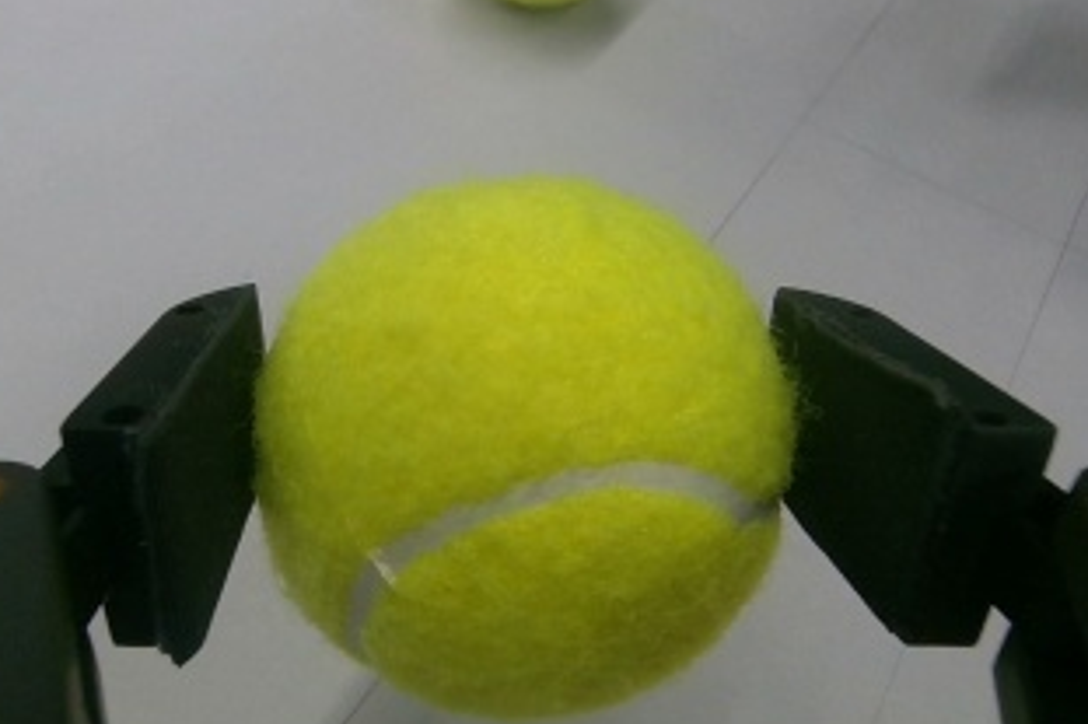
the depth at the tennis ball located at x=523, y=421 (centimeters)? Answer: 7.8 cm
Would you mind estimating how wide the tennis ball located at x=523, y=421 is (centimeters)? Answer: 6.5 cm
